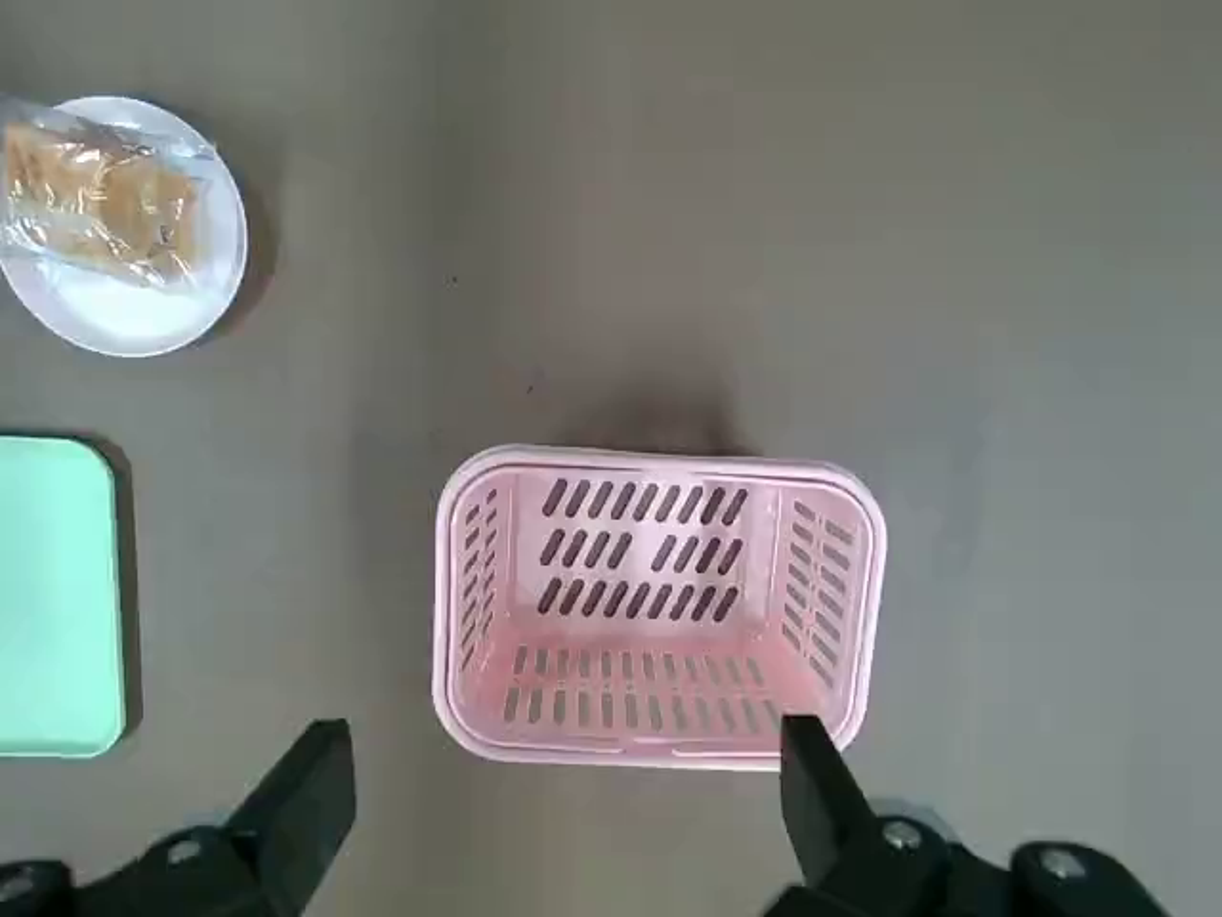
Which way must the white plate at pixel (107, 316) move to reach the small pink basket at pixel (638, 610), left or right?
(A) right (B) left
=> A
Which way, up or down in the image, would the white plate at pixel (107, 316) have to slide to end up at the small pink basket at pixel (638, 610)?
(A) down (B) up
=> A
Do you think the small pink basket at pixel (638, 610) is too wide for the gripper fingers if they open to 20 cm?
(A) Yes (B) No
=> A
